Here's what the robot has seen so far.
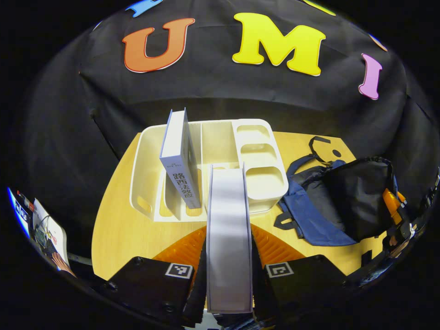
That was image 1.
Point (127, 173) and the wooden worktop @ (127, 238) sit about 28 centimeters from each other.
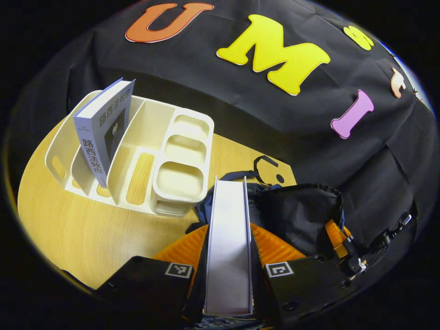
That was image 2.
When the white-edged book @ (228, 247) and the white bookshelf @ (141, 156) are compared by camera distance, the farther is the white bookshelf.
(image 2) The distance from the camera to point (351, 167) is 54 centimeters.
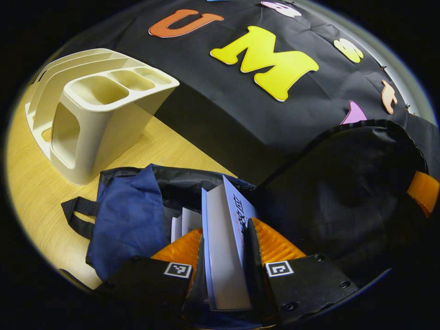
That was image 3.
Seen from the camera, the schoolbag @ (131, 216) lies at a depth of 15 centimeters.
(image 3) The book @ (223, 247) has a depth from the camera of 10 centimeters.
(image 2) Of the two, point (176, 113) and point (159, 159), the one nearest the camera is point (159, 159).
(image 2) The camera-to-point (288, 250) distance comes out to 8 centimeters.
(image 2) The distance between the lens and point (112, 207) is 27 centimeters.
